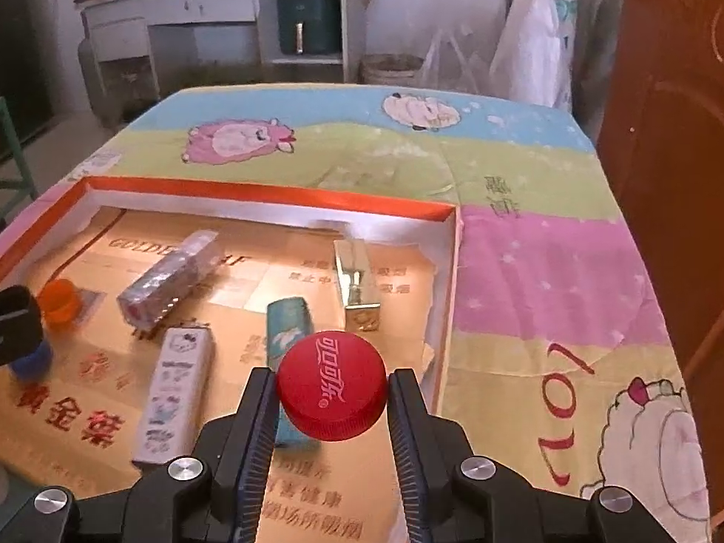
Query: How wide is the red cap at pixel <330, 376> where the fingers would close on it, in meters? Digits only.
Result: 0.029
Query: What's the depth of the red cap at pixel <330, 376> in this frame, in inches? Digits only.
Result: 4.6
